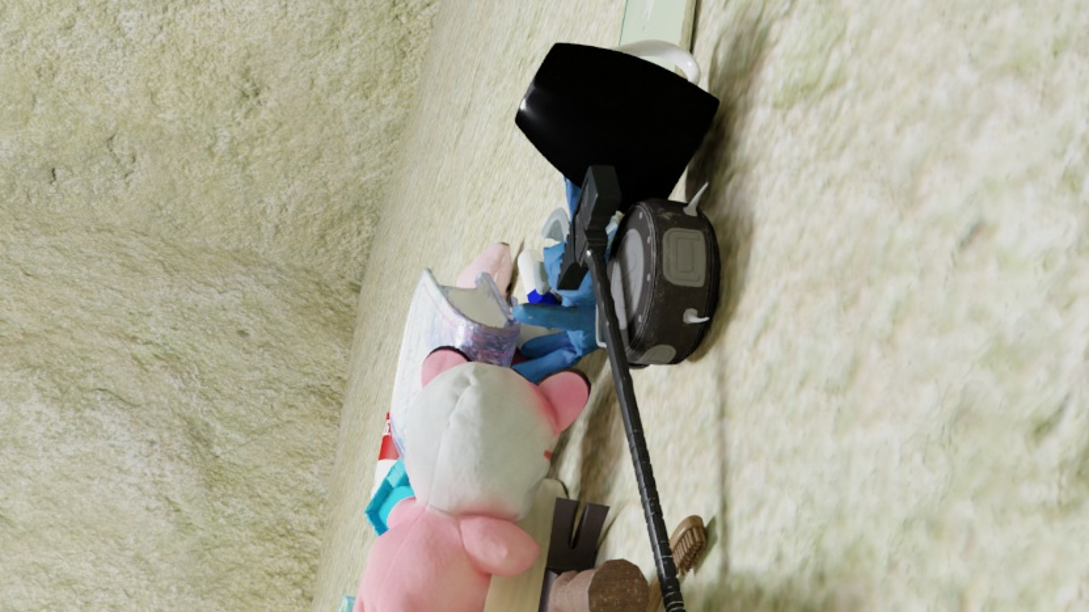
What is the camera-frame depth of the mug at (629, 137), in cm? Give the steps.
Opposite edges: (531, 80), (689, 163)
True span across the view: about 10.6 cm
Apparent span = sqrt((689 - 531)^2 + (163 - 80)^2) = 178 px
Focal length: about 1200 px
Distance from the camera = focal length * true span / apparent span = 1200 * 10.6 / 178 = 71.5 cm
